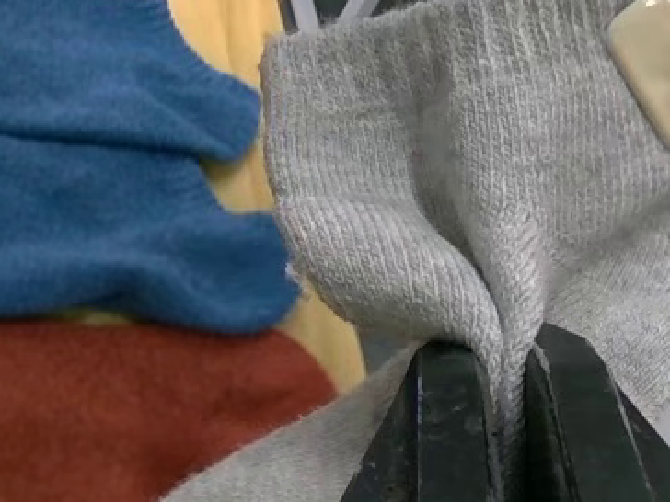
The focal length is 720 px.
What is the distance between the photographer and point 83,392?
22.3cm

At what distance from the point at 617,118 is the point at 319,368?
182mm

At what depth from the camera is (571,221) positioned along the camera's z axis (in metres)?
0.099

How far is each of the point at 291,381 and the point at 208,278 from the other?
0.152 ft

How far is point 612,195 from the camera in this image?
0.098 m

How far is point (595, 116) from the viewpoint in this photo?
0.320 feet

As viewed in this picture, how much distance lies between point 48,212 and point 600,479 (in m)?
0.225

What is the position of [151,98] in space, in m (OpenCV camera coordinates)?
(-0.073, -0.062, 0.304)

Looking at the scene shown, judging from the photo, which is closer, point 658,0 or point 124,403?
point 658,0

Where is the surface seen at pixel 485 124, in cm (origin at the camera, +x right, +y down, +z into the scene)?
(2.1, -1.8, 9.8)

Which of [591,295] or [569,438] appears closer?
[569,438]

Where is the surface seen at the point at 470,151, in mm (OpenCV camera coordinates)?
(19, -14, 98)

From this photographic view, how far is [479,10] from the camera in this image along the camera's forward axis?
0.098m

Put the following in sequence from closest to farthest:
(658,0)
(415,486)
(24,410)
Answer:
(415,486) → (658,0) → (24,410)

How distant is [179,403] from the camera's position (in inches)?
9.21

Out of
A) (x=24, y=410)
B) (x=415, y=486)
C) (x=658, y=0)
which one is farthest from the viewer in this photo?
(x=24, y=410)

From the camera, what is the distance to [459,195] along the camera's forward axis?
0.099 meters

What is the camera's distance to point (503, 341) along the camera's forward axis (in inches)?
3.46

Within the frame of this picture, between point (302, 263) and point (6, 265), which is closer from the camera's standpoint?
point (302, 263)

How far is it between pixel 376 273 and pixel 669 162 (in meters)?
0.045

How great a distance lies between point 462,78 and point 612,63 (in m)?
0.021

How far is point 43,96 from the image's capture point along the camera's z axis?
0.935ft

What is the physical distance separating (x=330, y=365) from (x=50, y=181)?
0.117 m
